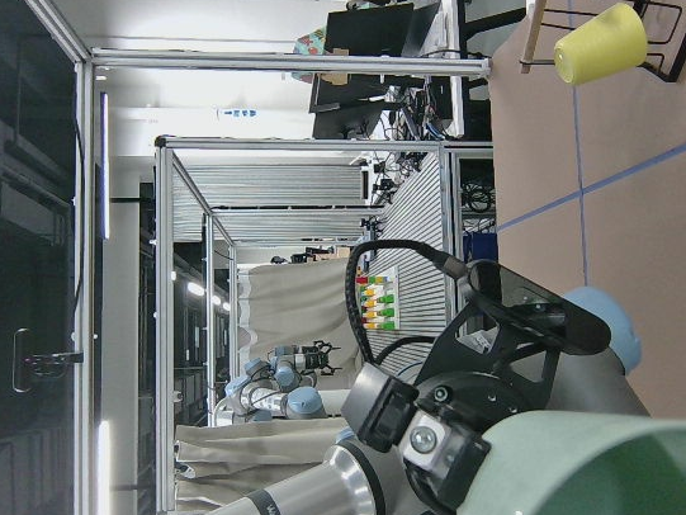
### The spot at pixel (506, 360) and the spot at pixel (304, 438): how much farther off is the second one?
1.50 metres.

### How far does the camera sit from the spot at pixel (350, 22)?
2.23 metres.

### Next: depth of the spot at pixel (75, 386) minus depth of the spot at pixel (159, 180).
-0.67 metres.

